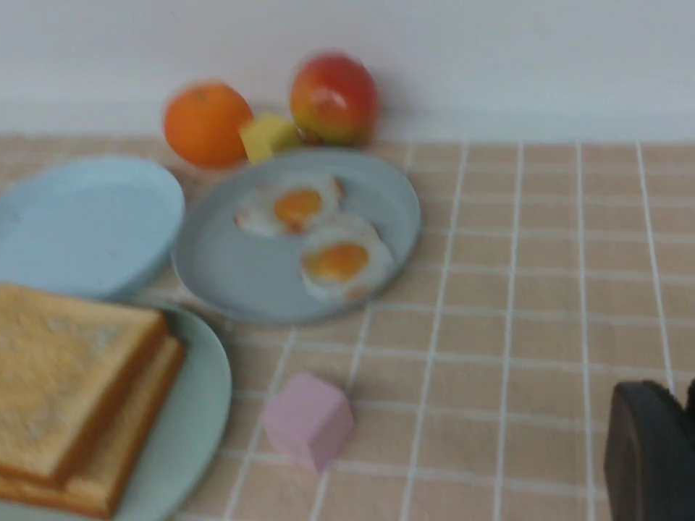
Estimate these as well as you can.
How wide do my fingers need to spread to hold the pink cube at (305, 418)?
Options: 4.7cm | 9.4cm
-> 4.7cm
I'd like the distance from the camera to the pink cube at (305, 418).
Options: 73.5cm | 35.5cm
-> 35.5cm
